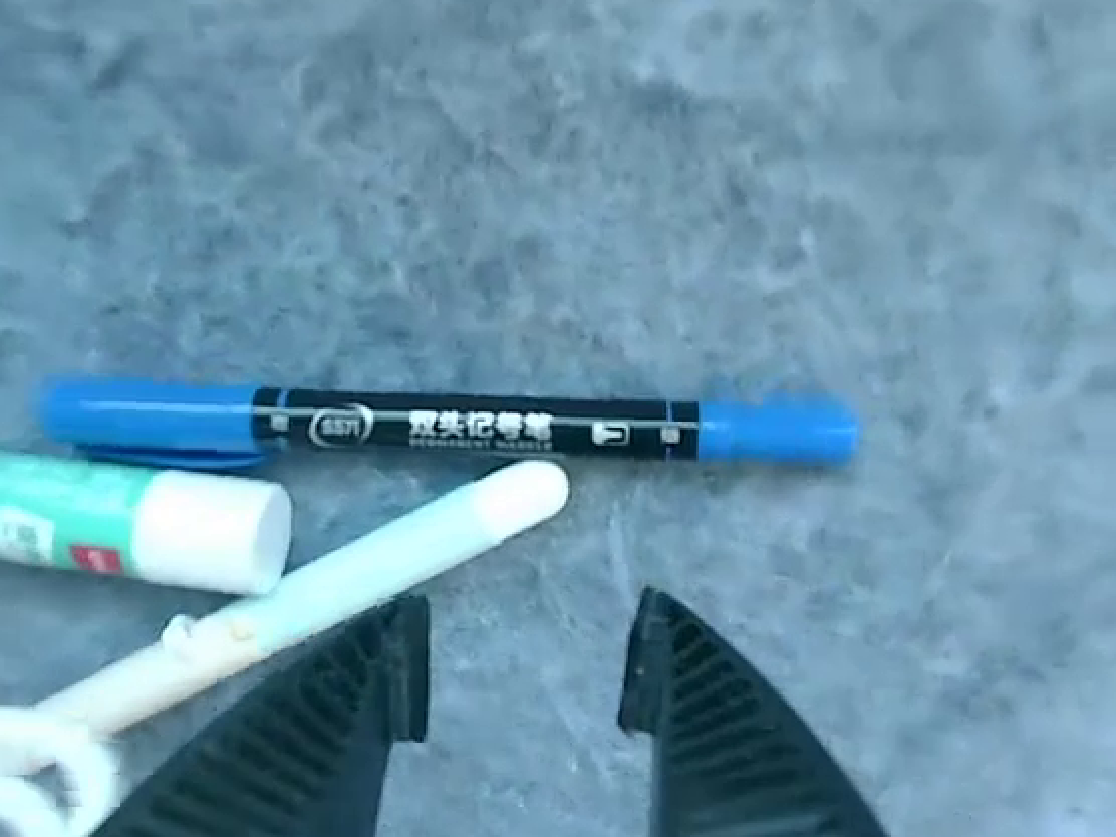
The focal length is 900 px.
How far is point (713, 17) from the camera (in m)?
0.14
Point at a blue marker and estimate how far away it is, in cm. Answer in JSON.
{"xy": [456, 424], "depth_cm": 15.1}
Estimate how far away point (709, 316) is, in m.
0.15
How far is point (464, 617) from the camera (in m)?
0.17
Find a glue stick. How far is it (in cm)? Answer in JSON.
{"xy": [59, 510], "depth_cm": 15.6}
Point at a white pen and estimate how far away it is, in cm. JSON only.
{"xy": [358, 571], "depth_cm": 15.8}
